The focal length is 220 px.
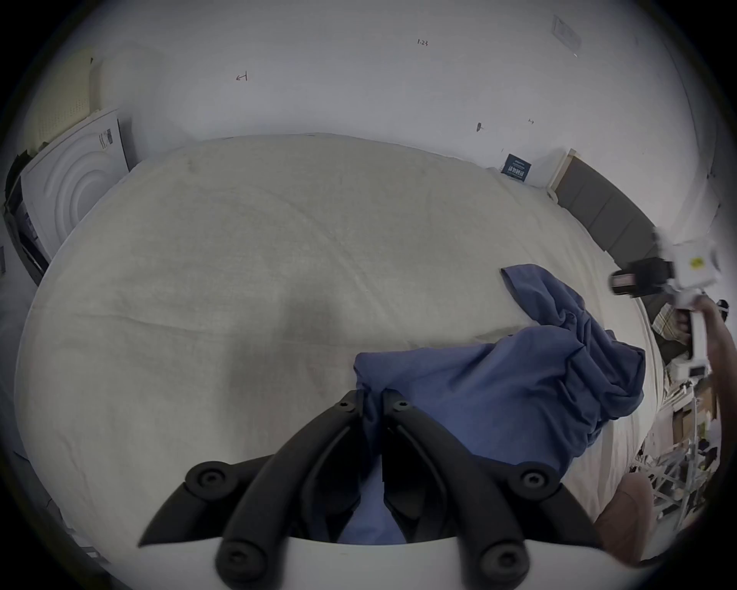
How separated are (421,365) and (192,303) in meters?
0.227

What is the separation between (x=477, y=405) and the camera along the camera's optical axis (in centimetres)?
15.4

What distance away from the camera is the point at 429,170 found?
1.754 feet

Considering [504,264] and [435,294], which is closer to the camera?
[435,294]

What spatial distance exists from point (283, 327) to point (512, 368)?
22.0 centimetres

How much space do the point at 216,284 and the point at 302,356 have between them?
128mm

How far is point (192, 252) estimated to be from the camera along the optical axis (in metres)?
0.218

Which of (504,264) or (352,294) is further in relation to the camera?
(504,264)

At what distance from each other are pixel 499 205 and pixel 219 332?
2.137 ft

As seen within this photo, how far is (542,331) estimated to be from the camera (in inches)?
7.54

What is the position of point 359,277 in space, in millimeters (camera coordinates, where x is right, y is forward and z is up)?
(-10, 241, 20)

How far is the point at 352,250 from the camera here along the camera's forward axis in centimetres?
26.5

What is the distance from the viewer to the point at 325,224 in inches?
11.35

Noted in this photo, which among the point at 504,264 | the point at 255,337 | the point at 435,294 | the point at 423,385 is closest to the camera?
the point at 423,385

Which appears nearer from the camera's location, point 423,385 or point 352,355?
point 423,385

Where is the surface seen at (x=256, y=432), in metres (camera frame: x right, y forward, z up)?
(-0.087, 0.133, -0.106)

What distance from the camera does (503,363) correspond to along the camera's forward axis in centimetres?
16.9

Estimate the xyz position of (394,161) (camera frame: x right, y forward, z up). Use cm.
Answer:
(7.0, 52.4, 36.6)

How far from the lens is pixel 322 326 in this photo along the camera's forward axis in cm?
19.8

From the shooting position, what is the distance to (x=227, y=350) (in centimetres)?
16.5

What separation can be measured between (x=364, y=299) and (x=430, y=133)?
2.927ft

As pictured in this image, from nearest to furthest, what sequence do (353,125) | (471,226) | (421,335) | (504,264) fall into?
1. (421,335)
2. (504,264)
3. (471,226)
4. (353,125)

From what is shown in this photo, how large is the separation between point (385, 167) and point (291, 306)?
44.6 centimetres
